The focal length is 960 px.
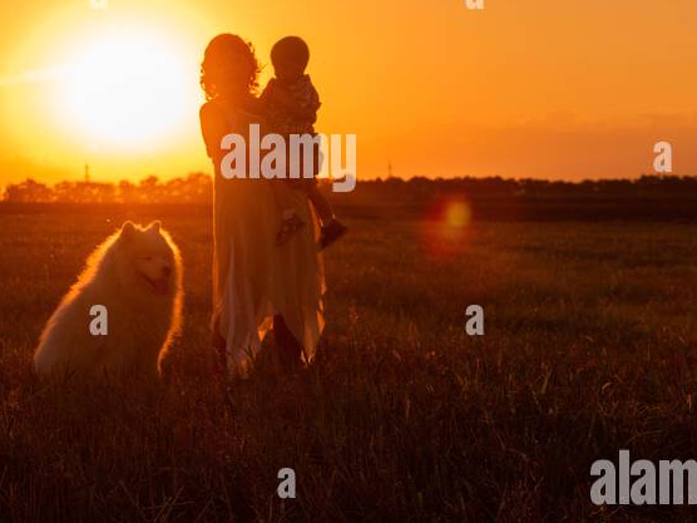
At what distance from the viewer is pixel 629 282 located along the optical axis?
17.8 m

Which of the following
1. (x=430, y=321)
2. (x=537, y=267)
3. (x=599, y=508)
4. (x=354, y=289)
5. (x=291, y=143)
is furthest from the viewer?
(x=537, y=267)

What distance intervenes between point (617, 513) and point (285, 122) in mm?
4092

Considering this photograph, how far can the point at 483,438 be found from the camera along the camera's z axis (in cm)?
568

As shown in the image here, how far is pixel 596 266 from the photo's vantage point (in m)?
22.1

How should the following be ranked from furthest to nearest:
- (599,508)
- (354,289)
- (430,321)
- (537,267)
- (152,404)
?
(537,267) > (354,289) > (430,321) > (152,404) > (599,508)

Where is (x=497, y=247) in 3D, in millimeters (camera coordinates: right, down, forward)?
(4298, -419, 28417)

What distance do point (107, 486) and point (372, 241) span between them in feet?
80.7

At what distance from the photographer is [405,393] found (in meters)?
6.50

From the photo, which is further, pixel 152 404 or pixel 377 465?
pixel 152 404

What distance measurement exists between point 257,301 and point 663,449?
327 cm

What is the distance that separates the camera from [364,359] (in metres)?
8.38

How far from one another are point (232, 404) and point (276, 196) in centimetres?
193

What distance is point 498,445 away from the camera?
554cm

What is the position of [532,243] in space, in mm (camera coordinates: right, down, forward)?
(5585, -556, 29903)

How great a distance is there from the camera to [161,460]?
205 inches

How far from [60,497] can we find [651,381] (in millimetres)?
4973

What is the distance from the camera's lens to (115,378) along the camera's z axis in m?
6.92

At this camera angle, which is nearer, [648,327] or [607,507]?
[607,507]

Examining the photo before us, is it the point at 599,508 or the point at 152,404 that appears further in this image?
the point at 152,404

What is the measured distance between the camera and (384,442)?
5.38 m

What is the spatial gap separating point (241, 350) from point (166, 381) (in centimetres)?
63

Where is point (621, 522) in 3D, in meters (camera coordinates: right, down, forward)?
(1.21, 1.16, 4.46)
